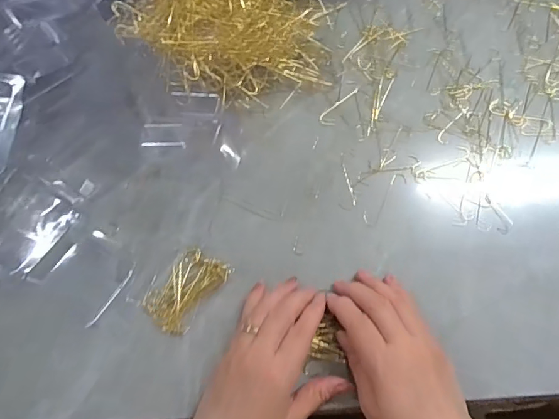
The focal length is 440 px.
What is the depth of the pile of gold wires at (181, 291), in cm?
37.7
